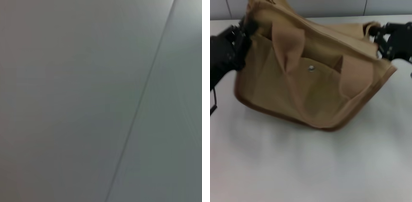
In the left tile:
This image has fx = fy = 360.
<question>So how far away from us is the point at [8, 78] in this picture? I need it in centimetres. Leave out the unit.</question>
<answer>49.1</answer>
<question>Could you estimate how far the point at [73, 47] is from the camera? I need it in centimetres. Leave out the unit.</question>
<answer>56.6</answer>
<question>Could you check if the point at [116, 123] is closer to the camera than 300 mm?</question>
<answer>No.</answer>
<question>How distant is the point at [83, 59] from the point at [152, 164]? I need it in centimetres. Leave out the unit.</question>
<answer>25.9</answer>
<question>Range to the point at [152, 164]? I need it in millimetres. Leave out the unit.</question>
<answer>697</answer>
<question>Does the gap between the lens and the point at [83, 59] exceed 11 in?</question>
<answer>Yes.</answer>
